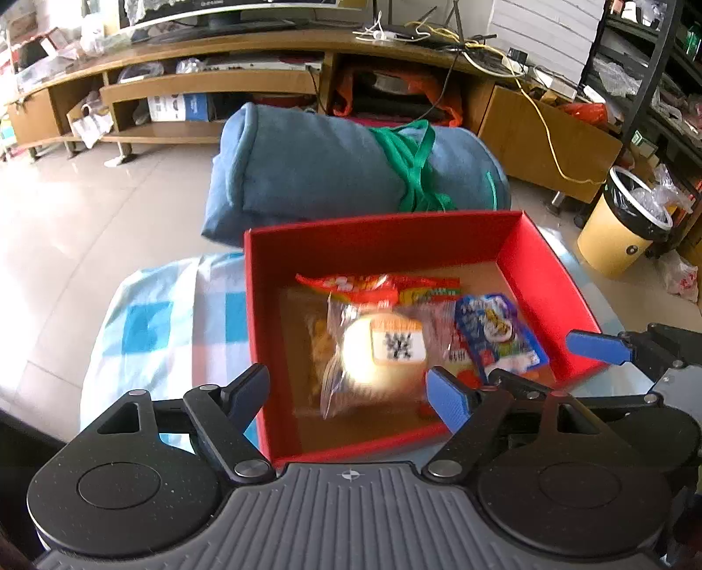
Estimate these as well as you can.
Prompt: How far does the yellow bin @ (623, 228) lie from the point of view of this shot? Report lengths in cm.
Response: It's about 66.2 cm away.

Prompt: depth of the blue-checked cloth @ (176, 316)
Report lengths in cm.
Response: I'd say 28.0 cm.

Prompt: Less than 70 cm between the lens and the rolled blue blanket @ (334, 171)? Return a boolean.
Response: true

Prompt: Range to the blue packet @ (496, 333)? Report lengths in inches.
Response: It's 10.6 in away.

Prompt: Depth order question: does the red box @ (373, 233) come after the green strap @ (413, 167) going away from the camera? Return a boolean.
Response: false

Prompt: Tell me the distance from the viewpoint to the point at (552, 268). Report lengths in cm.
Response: Around 28.0 cm.

